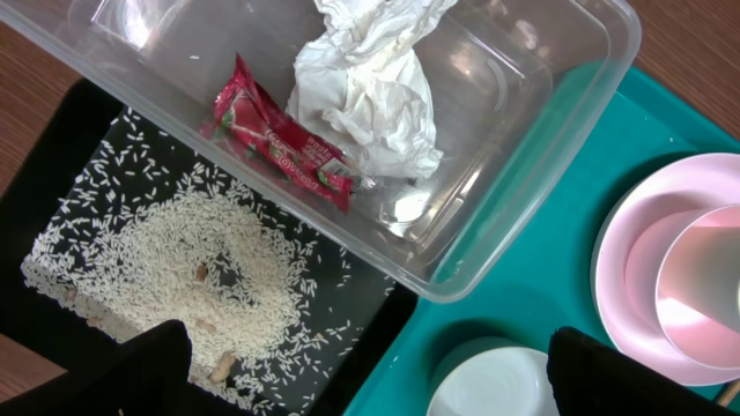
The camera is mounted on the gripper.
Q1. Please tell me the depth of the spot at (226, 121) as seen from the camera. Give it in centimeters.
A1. 26.2cm

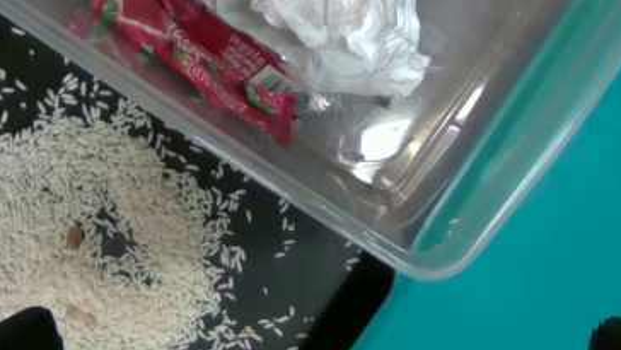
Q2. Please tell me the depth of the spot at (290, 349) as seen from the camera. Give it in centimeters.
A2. 31.1cm

